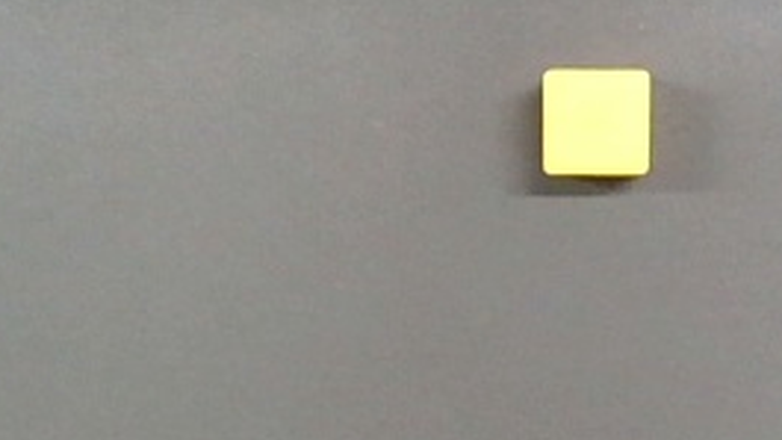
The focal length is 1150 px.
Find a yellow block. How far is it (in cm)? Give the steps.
Pixel: (594, 104)
Opposite edges: (544, 122), (650, 122)
Apparent size = 650 - 544 = 106 px
Actual size ≈ 5.0 cm
Distance from the camera = focal length · actual size / apparent size = 1150 · 5.0 / 106 = 54.2 cm
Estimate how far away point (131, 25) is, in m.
0.598
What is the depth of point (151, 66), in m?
0.600
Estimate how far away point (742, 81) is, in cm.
58.5
